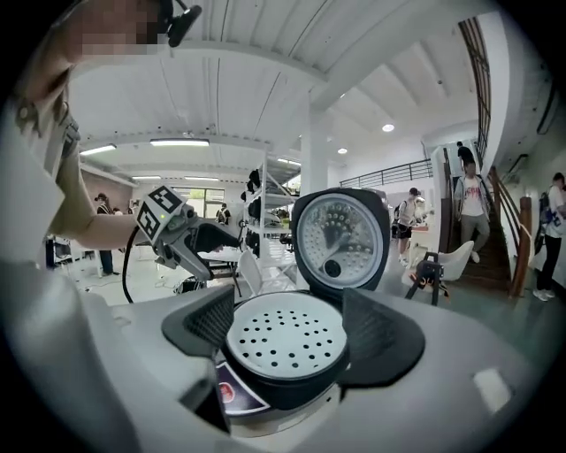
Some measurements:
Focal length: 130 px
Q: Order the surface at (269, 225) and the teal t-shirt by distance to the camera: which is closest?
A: not in this picture
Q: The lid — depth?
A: about 0.29m
